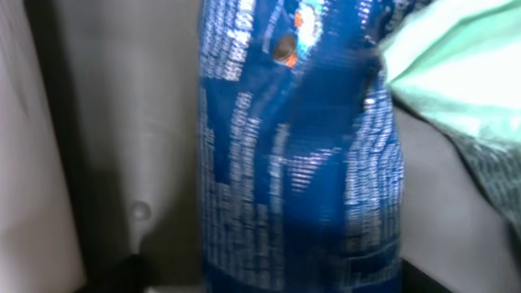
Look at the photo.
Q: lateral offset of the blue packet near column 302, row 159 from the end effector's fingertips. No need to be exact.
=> That's 0.01 m right.
